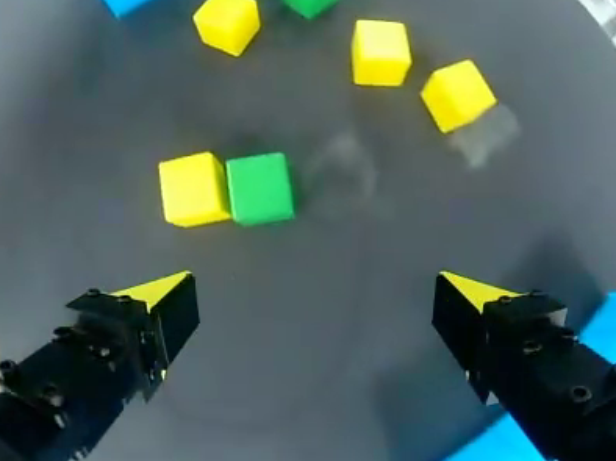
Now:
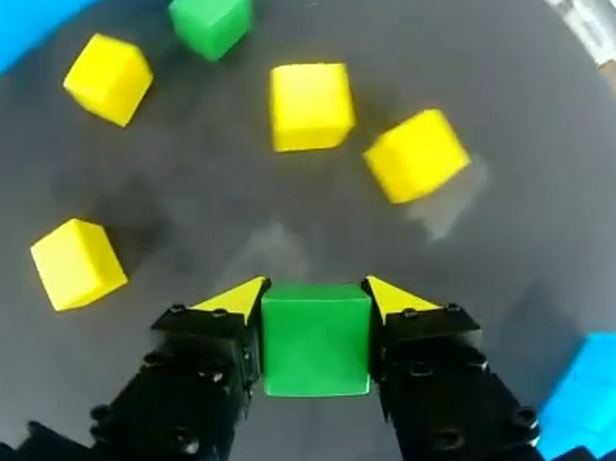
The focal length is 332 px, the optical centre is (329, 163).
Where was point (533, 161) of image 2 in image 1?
[557, 121]
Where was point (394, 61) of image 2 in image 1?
[446, 33]
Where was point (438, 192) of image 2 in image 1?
[473, 125]
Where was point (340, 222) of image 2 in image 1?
[399, 140]
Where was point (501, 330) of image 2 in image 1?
[526, 256]
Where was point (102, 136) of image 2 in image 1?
[214, 65]
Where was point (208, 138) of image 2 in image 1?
[303, 71]
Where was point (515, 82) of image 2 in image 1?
[544, 59]
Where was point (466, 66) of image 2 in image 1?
[503, 42]
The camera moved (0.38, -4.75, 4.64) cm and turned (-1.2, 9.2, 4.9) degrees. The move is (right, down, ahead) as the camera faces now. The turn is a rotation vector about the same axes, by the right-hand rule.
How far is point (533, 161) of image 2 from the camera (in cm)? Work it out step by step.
In image 1: (557, 121)
Lens distortion: too large to triangulate
Depth by eye ≈ 18.0 cm
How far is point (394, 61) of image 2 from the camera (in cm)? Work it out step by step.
In image 1: (446, 33)
Lens distortion: too large to triangulate
Depth by eye ≈ 18.0 cm
